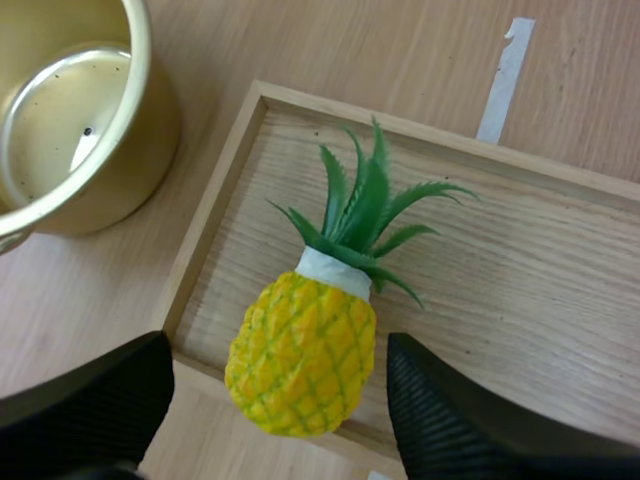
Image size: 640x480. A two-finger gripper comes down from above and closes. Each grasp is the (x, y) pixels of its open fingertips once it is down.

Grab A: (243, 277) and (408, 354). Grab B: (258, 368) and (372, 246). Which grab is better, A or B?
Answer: A

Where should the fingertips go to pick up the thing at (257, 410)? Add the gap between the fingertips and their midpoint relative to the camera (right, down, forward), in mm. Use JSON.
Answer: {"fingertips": [[245, 259], [424, 332]], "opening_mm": 86, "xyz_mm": [4, 22, 172]}

